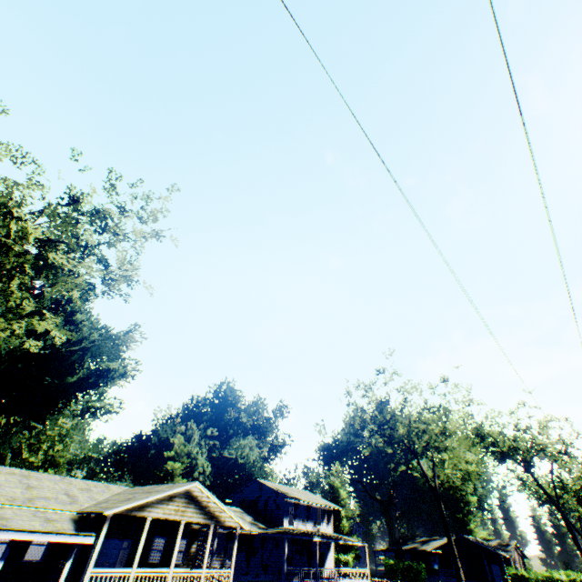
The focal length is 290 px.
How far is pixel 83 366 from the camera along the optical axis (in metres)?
42.2

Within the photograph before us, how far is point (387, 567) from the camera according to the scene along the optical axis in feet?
158

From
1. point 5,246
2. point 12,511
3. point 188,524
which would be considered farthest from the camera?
point 188,524

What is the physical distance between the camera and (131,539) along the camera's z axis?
2048 cm

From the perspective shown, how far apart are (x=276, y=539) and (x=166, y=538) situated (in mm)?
15560

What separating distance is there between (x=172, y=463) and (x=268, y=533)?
19.9 meters

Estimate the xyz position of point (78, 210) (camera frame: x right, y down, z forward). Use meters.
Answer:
(-12.34, -4.68, 16.91)

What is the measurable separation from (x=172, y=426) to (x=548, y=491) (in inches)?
2716

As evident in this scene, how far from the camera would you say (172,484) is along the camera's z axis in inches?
882

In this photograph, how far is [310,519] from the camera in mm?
37875

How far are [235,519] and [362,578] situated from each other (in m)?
24.9

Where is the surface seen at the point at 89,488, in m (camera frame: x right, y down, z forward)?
(-15.99, 15.70, 23.09)

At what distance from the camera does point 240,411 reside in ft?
190

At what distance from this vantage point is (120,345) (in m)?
47.9

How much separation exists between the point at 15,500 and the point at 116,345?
3172cm

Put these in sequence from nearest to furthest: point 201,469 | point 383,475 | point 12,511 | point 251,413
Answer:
point 12,511 → point 201,469 → point 251,413 → point 383,475

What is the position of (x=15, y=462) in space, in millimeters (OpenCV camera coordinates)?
(-53706, 33466, 56812)

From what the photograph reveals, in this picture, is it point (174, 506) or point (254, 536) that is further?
point (254, 536)

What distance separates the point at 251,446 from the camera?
50.2m

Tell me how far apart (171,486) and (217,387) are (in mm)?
41963

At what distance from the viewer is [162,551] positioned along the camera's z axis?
22484 millimetres

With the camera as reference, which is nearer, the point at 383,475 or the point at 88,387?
the point at 88,387

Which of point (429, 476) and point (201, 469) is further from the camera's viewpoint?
point (201, 469)
